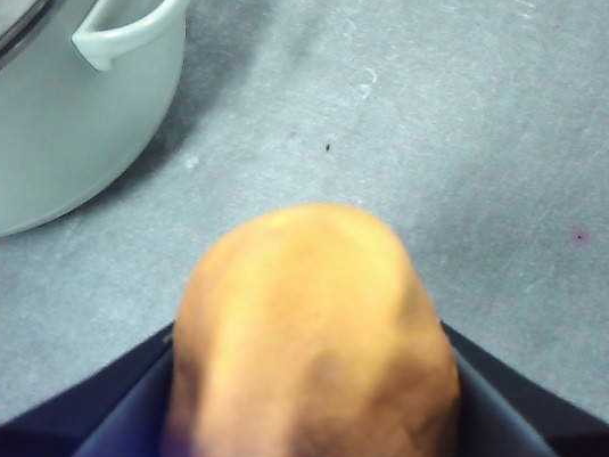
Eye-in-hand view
Range to the point at x=19, y=267 (mm)?
about 311 millimeters
Estimate the true distance between the point at x=425, y=328 and the potato near x=311, y=359. I need it in mm.
about 26 millimeters
Tell me which of the point at x=425, y=328 and the point at x=561, y=249 sits nearer to the lens.
the point at x=425, y=328
Which is the more faraway one, the point at x=602, y=385 or the potato near x=311, y=359?
the point at x=602, y=385
Looking at this photo, what's the depth of the point at x=468, y=336 (mm)?
about 291 millimeters
What's the distance to the point at x=43, y=189 from the camera position (mm)?
about 262 millimeters
